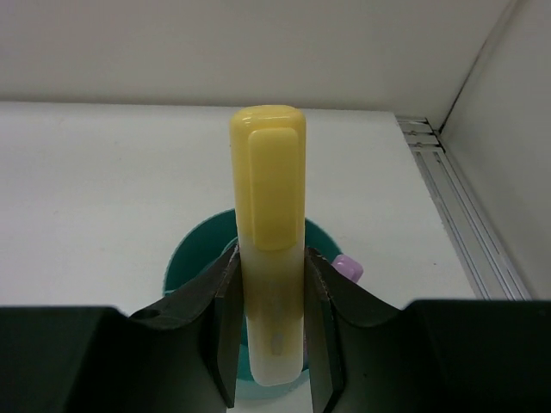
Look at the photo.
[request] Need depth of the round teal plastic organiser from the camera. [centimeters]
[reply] Around 31.1 cm.
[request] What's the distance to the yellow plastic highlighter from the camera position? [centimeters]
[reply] Around 9.6 cm.
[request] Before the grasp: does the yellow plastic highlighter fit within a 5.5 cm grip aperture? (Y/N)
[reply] Y.
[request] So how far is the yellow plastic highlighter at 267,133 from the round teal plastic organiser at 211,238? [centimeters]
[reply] Around 22.7 cm.
